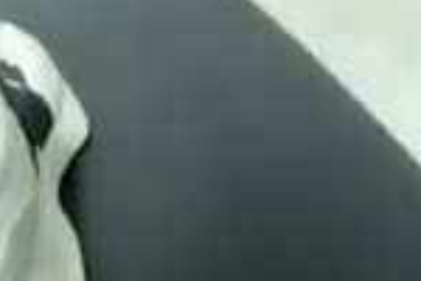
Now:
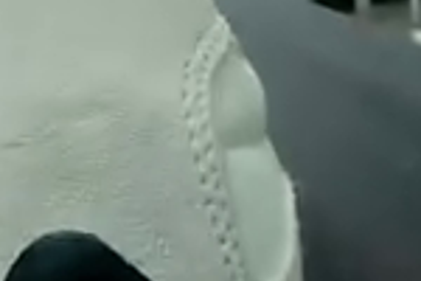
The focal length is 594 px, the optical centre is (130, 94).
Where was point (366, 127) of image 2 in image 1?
[176, 107]
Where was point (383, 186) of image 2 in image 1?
[163, 165]
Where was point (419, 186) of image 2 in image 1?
[187, 166]
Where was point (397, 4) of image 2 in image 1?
out of view
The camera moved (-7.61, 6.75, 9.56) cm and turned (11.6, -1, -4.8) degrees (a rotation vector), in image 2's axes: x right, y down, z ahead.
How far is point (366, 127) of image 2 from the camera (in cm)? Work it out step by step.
Match in image 1: (176, 107)
Lens distortion: too large to triangulate
Depth by eye ≈ 25.4 cm
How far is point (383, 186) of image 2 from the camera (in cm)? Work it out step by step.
Match in image 1: (163, 165)
Lens distortion: too large to triangulate
Depth by eye ≈ 20.3 cm
